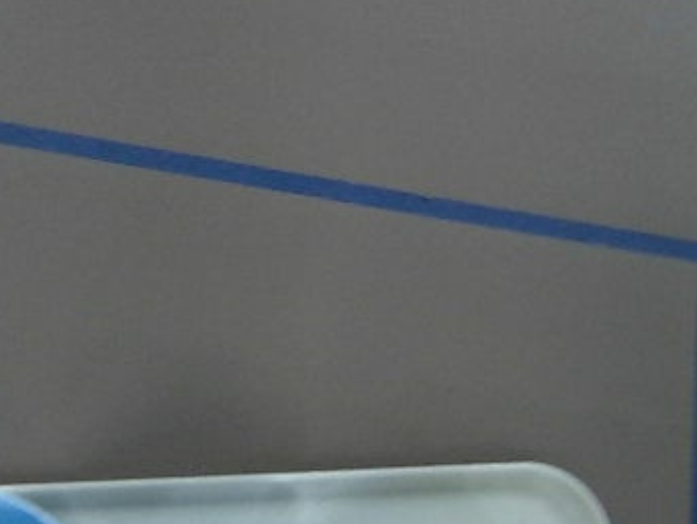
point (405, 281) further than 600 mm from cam No.
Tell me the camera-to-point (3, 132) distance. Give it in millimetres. 411 mm.
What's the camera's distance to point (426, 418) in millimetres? 400 mm.
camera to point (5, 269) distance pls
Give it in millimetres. 397 mm.
